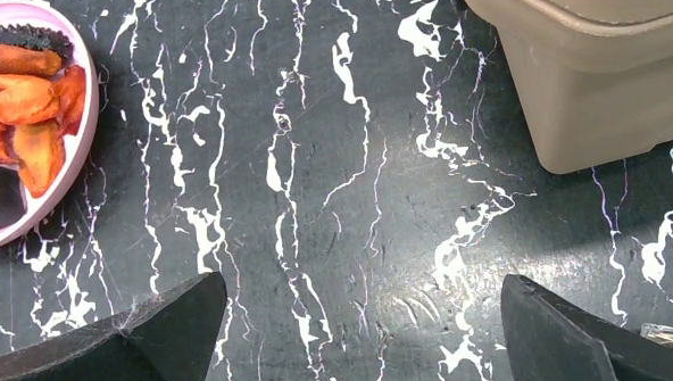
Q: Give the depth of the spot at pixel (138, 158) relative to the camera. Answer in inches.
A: 14
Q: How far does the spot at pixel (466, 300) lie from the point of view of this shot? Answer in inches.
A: 10
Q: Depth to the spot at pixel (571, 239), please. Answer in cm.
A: 25
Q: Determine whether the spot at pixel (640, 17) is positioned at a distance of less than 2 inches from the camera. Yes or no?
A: no
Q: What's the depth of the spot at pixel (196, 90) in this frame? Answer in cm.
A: 36
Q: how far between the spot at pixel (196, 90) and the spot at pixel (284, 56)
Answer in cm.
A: 7
